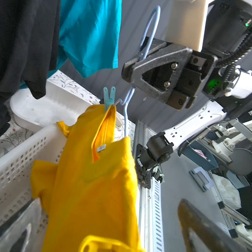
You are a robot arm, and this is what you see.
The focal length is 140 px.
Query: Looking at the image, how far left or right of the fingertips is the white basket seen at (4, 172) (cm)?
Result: Left: 17.2 centimeters.
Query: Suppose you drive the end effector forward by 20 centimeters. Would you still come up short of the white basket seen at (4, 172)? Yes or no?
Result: No.
